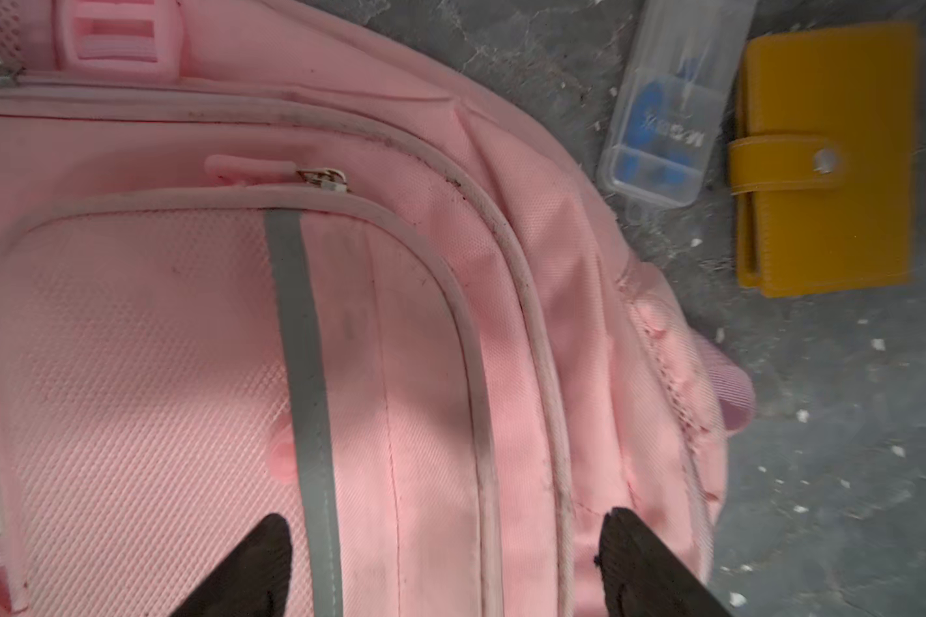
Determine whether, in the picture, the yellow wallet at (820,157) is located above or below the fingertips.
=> above
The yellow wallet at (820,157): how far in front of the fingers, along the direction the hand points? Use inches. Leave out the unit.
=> 5.1
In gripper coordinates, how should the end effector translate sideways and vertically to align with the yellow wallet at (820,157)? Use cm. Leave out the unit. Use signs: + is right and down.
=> (+16.3, -5.2)
